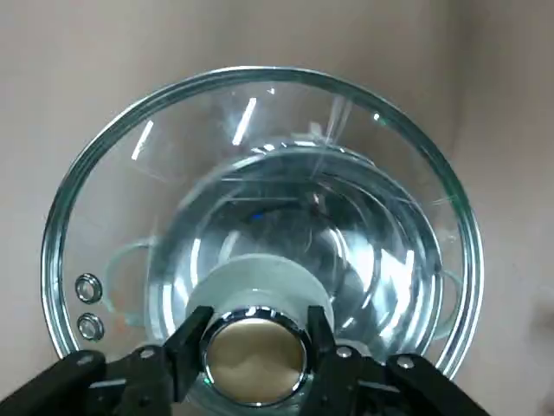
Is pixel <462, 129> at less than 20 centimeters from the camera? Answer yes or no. no
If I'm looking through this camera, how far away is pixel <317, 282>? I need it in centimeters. 16.5
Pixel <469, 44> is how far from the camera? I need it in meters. 0.381
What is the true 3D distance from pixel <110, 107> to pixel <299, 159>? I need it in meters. 0.233
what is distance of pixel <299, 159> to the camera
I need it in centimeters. 22.2
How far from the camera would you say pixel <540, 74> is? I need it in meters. 0.398
